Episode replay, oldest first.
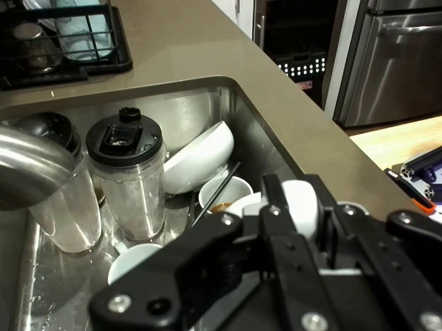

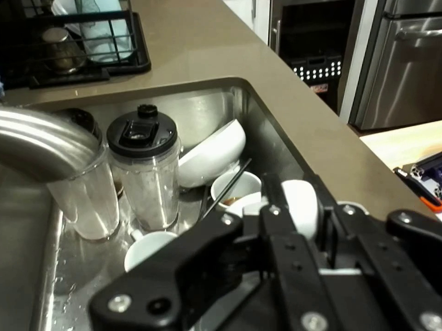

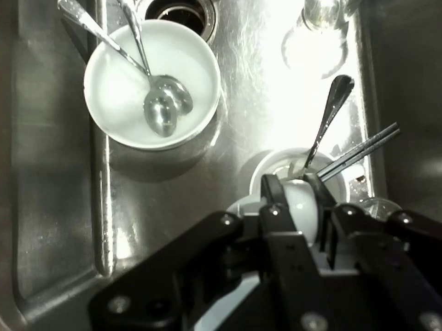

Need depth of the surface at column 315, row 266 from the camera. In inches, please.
3.5 inches
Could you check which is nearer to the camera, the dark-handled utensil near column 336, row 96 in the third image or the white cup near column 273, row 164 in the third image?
the dark-handled utensil
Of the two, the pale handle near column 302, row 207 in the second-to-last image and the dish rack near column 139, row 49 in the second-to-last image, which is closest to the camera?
the pale handle
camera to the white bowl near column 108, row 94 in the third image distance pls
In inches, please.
17.2 inches
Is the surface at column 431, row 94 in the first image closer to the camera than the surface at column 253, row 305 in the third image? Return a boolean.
false
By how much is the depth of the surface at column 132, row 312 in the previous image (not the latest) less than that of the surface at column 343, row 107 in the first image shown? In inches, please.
81.2 inches
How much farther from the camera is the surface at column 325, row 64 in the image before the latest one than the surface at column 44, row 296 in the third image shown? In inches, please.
63.0 inches
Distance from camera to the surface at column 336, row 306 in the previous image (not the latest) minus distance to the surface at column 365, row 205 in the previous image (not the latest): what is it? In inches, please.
-11.4 inches
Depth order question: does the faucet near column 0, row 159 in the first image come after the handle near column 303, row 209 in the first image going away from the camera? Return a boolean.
true
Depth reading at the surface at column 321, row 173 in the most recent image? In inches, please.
14.5 inches
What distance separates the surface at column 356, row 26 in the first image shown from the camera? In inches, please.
72.7 inches
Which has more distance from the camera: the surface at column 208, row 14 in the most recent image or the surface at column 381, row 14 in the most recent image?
the surface at column 208, row 14 in the most recent image
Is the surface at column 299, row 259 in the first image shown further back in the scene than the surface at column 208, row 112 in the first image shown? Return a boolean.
false
